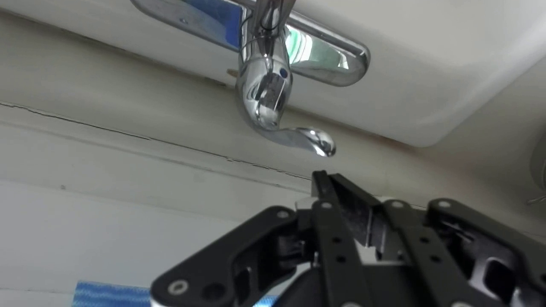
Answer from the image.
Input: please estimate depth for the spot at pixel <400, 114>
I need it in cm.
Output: It's 45.9 cm away.
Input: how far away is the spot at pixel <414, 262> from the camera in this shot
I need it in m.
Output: That's 0.087 m.
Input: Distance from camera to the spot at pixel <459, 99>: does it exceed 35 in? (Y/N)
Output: N.
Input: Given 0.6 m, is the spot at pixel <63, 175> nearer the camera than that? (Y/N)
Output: Y.
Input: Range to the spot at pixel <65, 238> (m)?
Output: Approximately 0.250 m.
